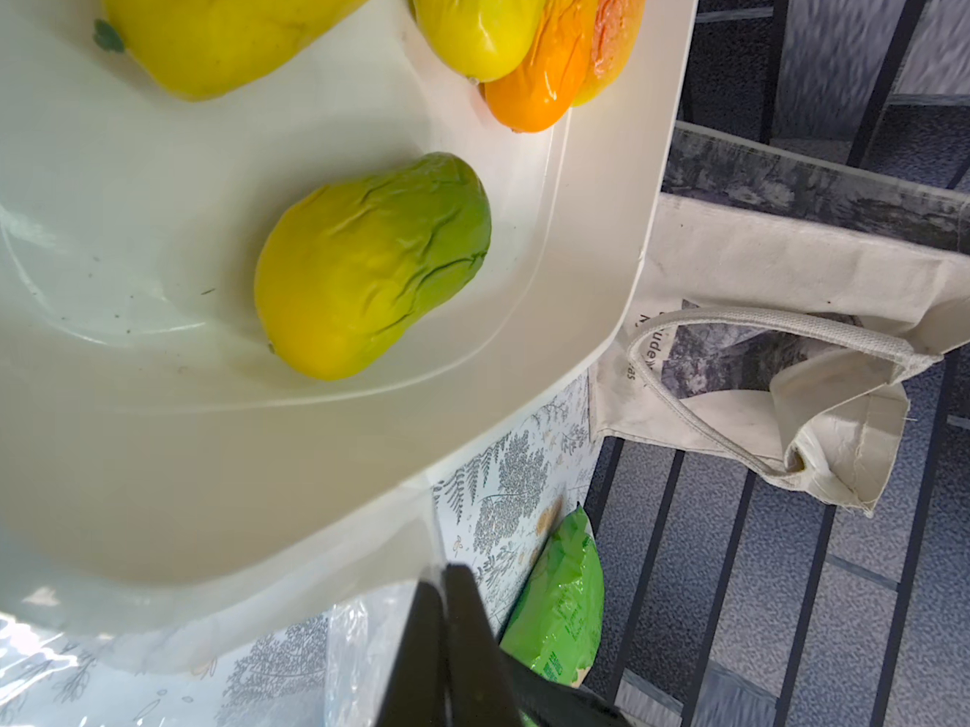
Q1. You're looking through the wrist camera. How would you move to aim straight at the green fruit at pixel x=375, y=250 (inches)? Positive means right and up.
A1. -0.8, +1.3

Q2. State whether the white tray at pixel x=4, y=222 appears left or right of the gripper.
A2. left

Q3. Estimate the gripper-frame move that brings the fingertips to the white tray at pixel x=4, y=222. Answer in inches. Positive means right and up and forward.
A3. -4.1, +2.0, +2.1

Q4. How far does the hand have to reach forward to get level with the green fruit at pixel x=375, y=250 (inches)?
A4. 3.4

